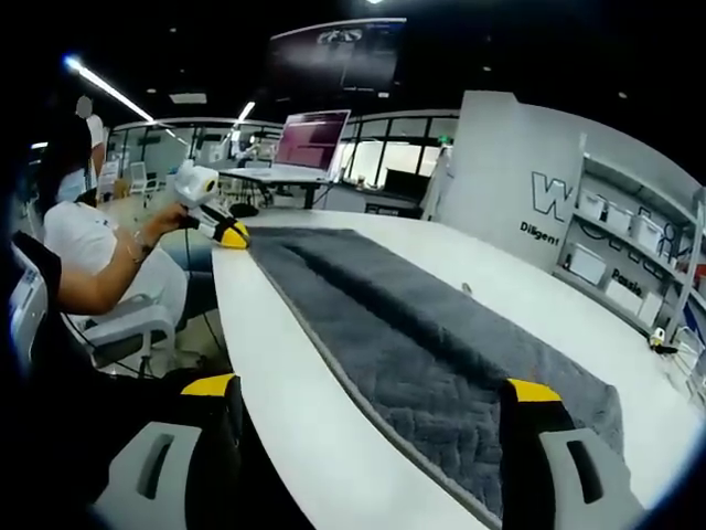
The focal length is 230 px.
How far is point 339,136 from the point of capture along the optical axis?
0.64m

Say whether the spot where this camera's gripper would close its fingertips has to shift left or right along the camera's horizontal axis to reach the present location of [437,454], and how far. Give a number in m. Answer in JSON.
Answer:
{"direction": "right", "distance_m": 0.036}

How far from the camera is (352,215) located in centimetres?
86.6

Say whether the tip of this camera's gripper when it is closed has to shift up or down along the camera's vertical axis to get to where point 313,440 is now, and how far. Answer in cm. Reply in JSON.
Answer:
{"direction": "down", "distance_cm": 5.3}

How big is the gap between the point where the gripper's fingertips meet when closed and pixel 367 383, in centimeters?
5.6

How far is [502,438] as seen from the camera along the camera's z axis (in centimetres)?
6.5

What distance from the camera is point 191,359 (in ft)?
2.76

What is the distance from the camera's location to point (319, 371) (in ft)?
0.60

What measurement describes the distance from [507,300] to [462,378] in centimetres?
30.6

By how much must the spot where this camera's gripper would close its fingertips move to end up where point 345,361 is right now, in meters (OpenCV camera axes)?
(-0.030, 0.019, 0.064)

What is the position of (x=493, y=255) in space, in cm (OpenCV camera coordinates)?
(50.2, -7.8, 83.2)

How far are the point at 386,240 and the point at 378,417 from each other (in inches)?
20.67

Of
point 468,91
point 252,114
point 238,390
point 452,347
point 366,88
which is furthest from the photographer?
point 252,114

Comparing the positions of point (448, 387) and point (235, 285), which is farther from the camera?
point (235, 285)

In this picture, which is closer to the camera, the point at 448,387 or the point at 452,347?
the point at 448,387

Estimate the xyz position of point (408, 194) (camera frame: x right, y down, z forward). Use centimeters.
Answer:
(71.0, -137.1, 379.3)

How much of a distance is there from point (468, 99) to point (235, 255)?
3.41 metres

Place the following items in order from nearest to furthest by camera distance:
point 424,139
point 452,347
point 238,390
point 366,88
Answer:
1. point 238,390
2. point 452,347
3. point 366,88
4. point 424,139

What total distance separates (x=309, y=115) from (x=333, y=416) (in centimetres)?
91.1

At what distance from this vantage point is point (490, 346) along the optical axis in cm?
25.0

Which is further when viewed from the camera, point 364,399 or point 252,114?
point 252,114

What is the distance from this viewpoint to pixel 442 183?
262.7 centimetres

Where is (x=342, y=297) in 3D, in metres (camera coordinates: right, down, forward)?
(-0.031, 0.028, 0.291)

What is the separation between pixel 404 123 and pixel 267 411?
4.93 metres

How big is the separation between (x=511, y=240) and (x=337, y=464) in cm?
290.5

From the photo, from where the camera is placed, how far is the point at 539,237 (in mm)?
2113

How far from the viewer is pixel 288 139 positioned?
765 millimetres
